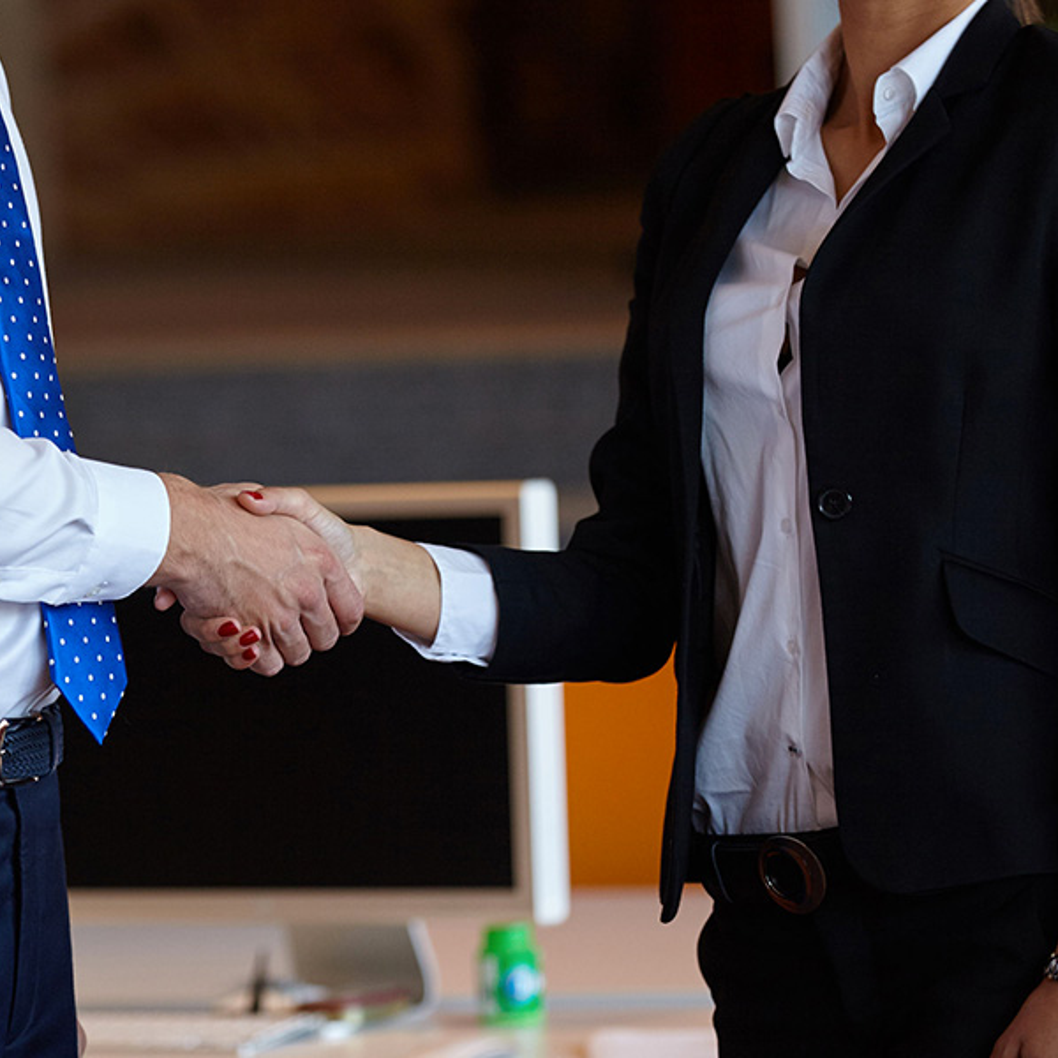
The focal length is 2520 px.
Operator: For this image, is the monitor stand less than 1 meter away from the camera?
A. Yes
B. No
Robot: B
Operator: 0.73 meters — is the shirt cuff near (x=124, y=531) closer than that to the camera?
A. No
B. Yes
Robot: A
Operator: Please estimate how far point (x=487, y=863) lies from the shirt cuff near (x=124, y=531).
A. 0.68 meters
B. 0.48 meters
Robot: A
